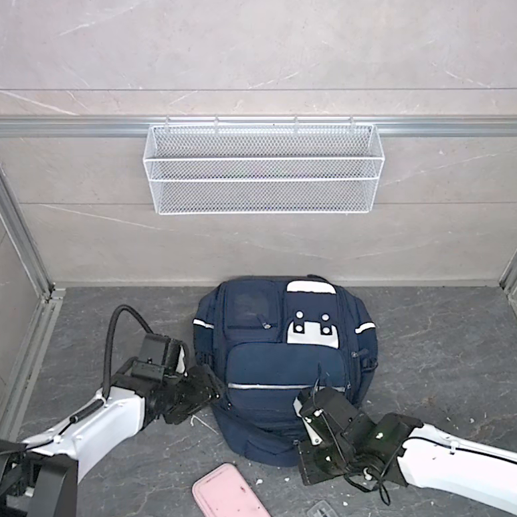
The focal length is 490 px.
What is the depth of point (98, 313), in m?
1.18
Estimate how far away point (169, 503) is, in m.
0.89
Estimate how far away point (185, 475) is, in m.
0.92
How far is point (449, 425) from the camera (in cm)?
99.0
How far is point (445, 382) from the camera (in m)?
1.06
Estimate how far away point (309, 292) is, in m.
1.12
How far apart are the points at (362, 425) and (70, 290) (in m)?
0.88
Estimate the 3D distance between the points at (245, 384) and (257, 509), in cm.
23.7
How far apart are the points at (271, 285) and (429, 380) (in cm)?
40.4
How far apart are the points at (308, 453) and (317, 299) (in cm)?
45.1
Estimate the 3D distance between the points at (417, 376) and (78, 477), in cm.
78.7
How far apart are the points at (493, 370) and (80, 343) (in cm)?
93.0
